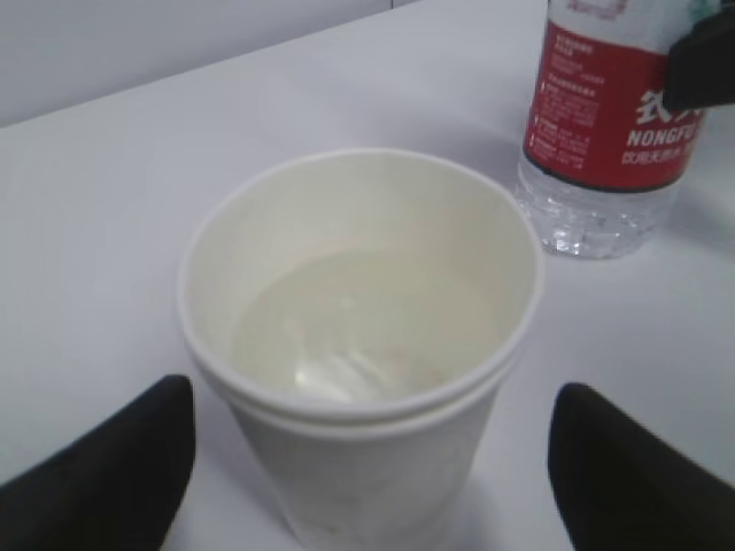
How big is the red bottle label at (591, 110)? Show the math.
True size: about 5.8 cm
Opposite edges: (535, 94), (695, 142)
Size in the image = sqrt((695 - 535)^2 + (142 - 94)^2) = 167 px
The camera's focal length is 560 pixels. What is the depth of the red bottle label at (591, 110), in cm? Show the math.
Depth = focal length * true size / size in the image = 560 * 5.8 / 167 = 19.4 cm
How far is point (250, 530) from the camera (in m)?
0.147
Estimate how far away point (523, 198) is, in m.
0.239
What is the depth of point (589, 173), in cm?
20.9
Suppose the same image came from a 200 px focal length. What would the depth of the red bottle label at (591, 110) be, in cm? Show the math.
Depth = focal length * true size / size in the image = 200 * 5.8 / 167 = 6.9 cm
